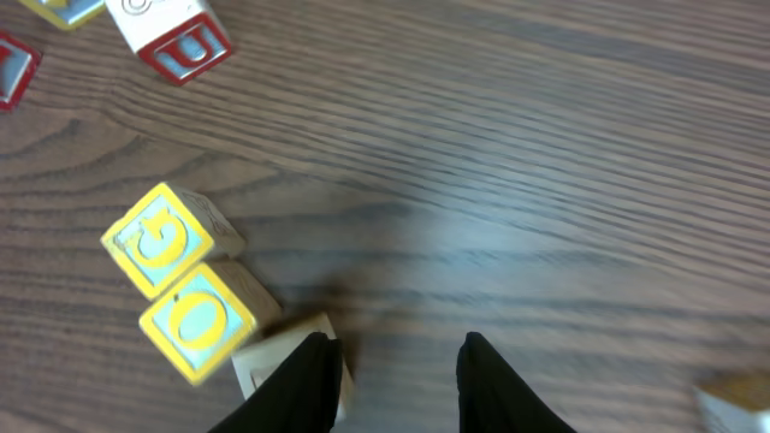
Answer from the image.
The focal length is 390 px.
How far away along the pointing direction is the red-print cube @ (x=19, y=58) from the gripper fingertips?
108 millimetres
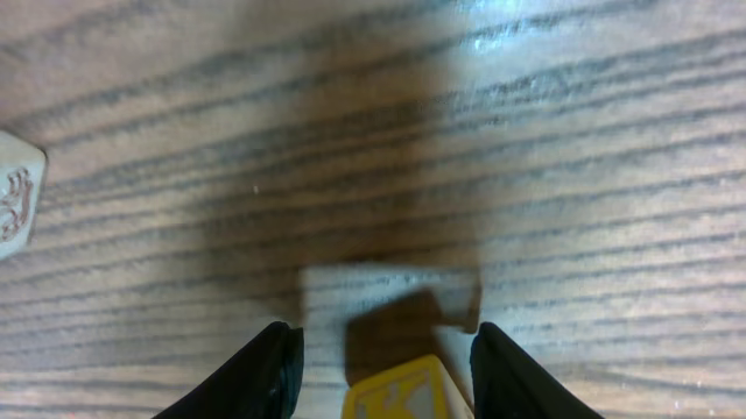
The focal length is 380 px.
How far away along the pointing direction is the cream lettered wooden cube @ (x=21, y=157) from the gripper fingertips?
12 millimetres
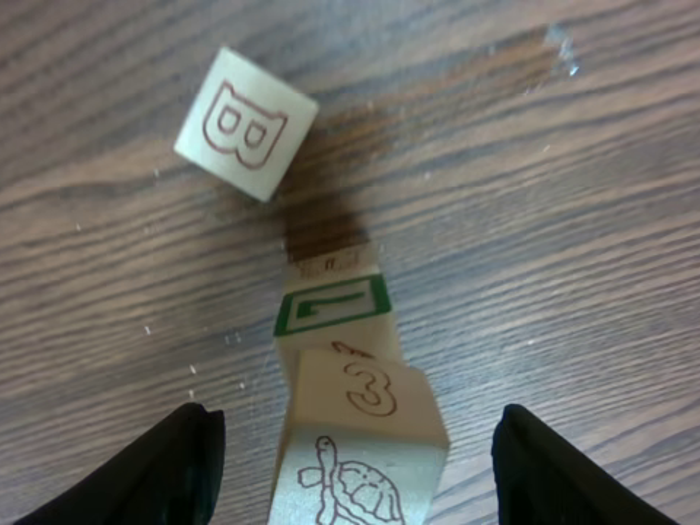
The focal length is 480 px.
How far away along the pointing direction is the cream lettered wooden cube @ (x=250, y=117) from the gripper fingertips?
58 millimetres
